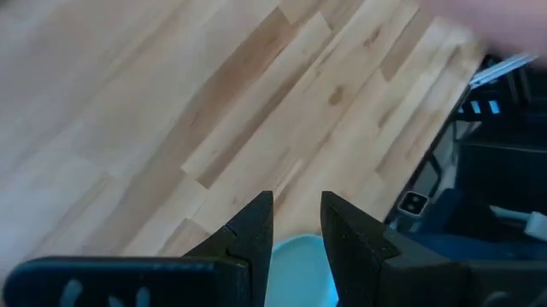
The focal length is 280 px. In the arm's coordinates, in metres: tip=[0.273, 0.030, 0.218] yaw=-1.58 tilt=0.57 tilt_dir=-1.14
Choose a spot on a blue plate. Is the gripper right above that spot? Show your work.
Blue plate: pixel (301, 282)
Spot straight below the gripper: (181, 153)
Offset right in the picture ≈ 0.175 m
Offset up in the picture ≈ -0.217 m
Picture right, in the arm's axes = (cos(yaw), sin(yaw)) = (cos(-1.58), sin(-1.58)) = (-0.009, -1.000)
Picture up, in the arm's axes = (-sin(yaw), cos(yaw)) = (1.000, -0.009)
Move = offset right × picture right + offset up × picture up = 0.175 × (-0.009, -1.000) + (-0.217) × (1.000, -0.009) = (-0.219, -0.173) m
Goal = tip + move = (0.273, 0.030) + (-0.219, -0.173) = (0.054, -0.143) m
Distance to move = √((-0.219)² + (-0.173)²) = 0.279 m
Lined up (within 0.02 m)? 0.279 ≥ 0.02, so no
